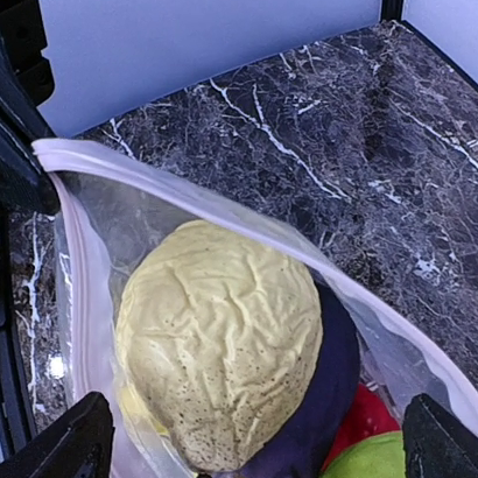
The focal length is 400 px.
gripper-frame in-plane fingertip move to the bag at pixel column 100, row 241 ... left by 4.1 cm, up by 3.9 cm
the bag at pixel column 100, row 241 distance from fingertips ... 6.1 cm
